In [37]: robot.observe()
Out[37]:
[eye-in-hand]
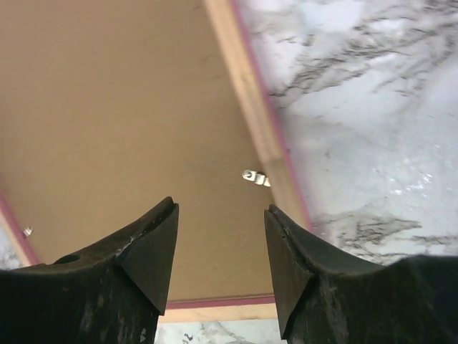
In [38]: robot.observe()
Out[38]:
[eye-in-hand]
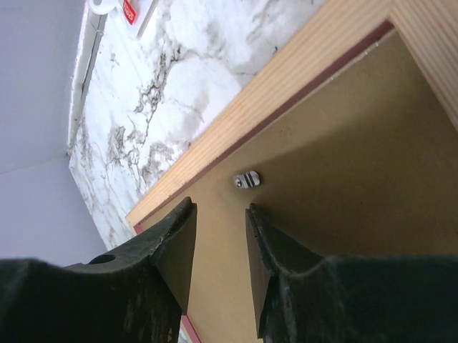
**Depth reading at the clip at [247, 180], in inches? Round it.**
around 6 inches

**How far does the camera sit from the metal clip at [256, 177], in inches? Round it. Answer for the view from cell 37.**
around 8 inches

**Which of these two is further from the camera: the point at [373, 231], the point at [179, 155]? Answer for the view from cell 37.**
the point at [179, 155]

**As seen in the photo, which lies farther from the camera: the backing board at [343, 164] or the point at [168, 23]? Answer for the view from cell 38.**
the point at [168, 23]

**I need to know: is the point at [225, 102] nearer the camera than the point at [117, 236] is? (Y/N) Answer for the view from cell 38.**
Y

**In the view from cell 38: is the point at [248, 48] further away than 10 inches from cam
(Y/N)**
N

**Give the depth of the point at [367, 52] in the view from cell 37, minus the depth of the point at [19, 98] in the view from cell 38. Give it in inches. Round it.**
-8 inches

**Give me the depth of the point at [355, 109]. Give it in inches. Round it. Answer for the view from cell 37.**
around 7 inches

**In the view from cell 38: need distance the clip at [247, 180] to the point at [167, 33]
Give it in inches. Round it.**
around 4 inches

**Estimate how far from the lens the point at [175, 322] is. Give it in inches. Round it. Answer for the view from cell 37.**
around 12 inches

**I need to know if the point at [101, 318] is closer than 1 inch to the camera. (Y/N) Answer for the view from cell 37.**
N

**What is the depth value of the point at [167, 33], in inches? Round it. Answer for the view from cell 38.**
around 7 inches

